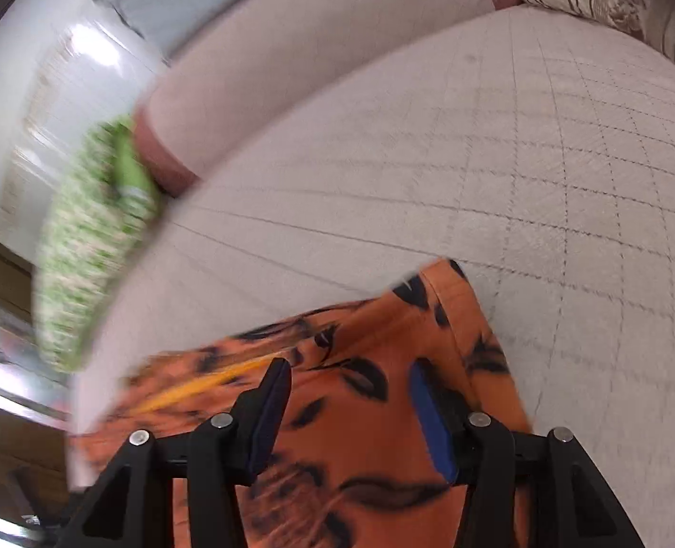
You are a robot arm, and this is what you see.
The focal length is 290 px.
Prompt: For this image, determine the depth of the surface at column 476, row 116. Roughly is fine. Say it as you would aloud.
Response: seven inches

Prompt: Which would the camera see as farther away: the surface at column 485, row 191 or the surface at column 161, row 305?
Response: the surface at column 161, row 305

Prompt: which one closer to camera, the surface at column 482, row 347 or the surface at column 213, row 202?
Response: the surface at column 482, row 347

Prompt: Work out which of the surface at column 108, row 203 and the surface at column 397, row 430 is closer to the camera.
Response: the surface at column 397, row 430

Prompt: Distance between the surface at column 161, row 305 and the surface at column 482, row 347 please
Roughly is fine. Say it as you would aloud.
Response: fourteen inches

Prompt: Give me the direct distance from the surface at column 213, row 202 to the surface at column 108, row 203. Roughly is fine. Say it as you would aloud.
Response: eight inches

